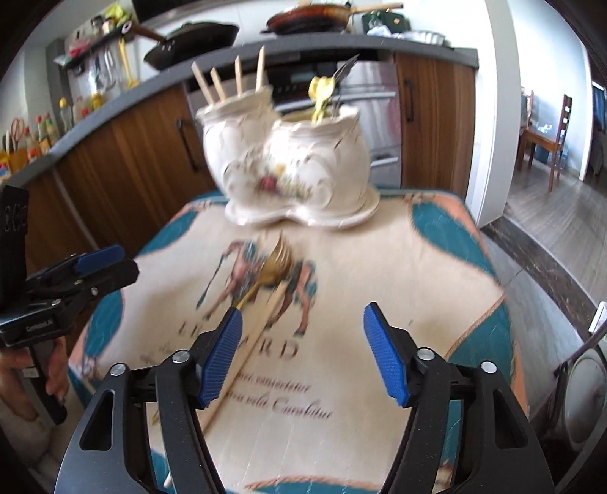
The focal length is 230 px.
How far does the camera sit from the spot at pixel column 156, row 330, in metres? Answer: 0.184 metres.
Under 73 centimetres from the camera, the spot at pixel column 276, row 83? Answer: Yes.
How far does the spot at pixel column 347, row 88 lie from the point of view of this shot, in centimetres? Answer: 52.4 centimetres.
